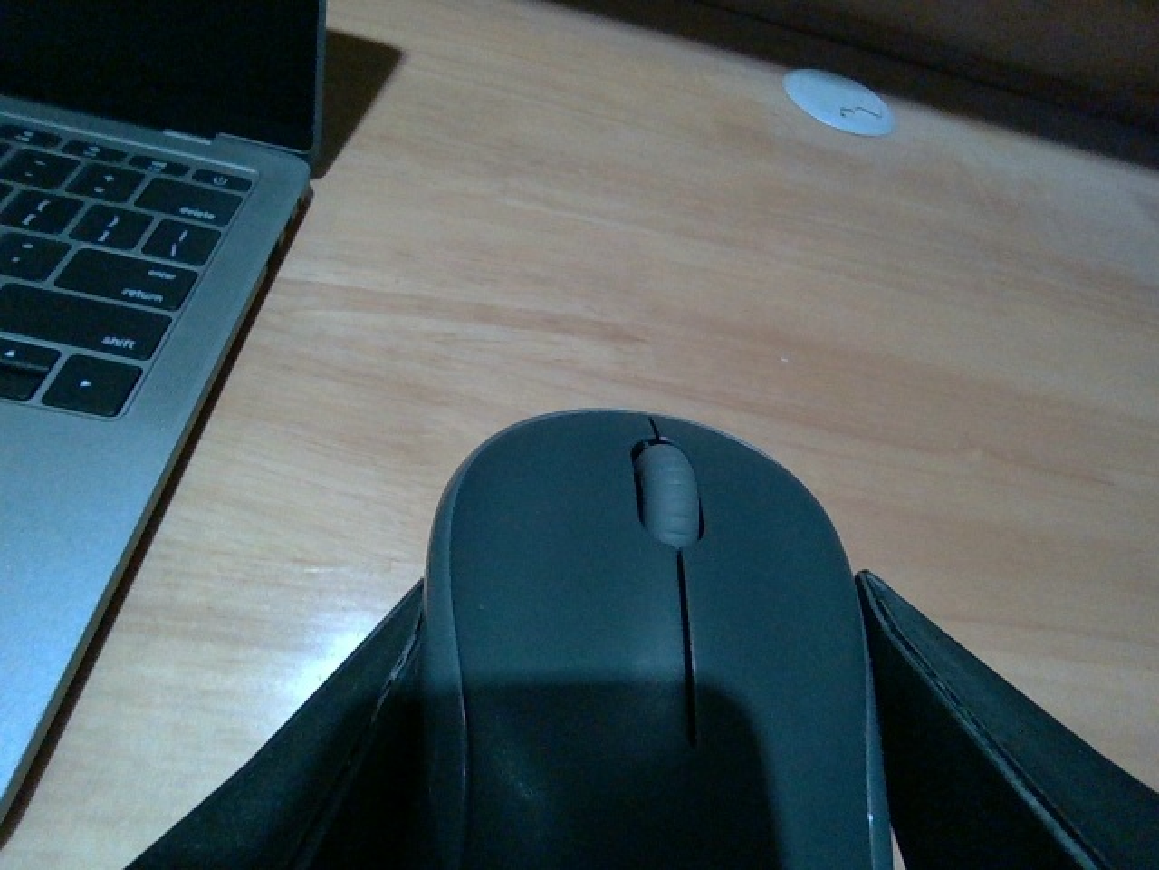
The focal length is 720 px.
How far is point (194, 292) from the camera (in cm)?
20.4
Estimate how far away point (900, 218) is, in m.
0.350
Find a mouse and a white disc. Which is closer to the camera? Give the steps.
Mouse: at (652, 671), depth ≈ 7.6 cm
White disc: at (837, 102), depth ≈ 41.1 cm
Depths: 7.6 < 41.1
Answer: mouse
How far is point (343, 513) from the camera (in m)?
0.187
